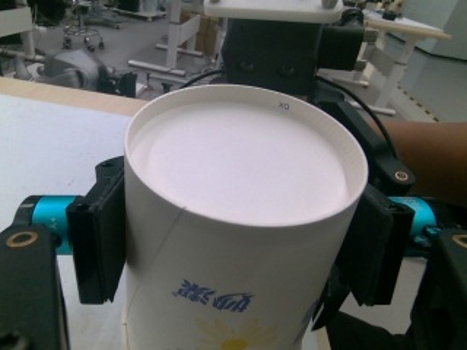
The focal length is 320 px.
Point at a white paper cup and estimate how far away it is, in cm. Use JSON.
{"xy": [245, 165], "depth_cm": 8.0}
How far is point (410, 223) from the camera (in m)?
0.075
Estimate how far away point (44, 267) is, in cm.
6.0
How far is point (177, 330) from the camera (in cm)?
8.4
